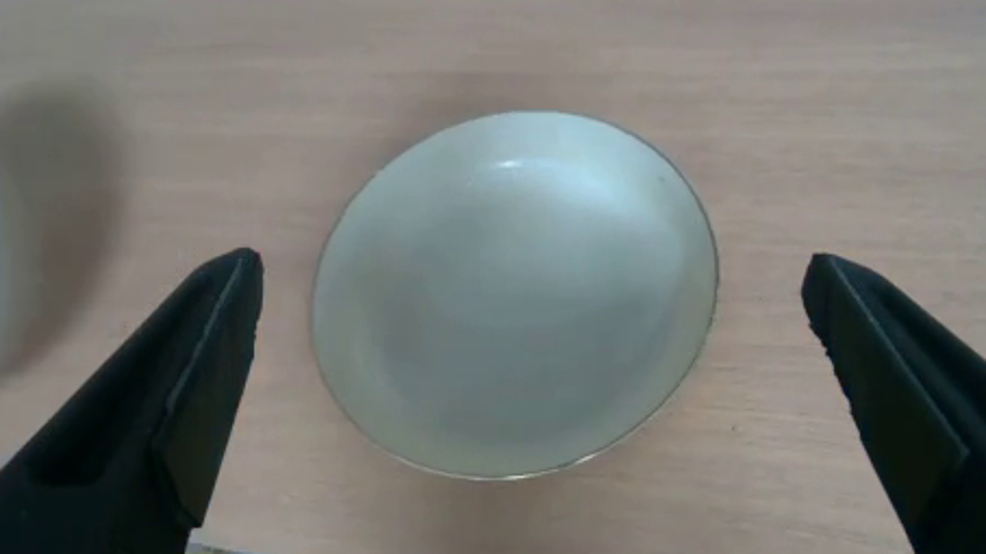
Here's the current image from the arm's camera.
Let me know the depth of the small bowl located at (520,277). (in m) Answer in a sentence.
The distance between the lens and the small bowl located at (520,277) is 0.284 m.
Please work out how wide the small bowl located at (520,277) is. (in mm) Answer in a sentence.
The small bowl located at (520,277) is approximately 150 mm in width.
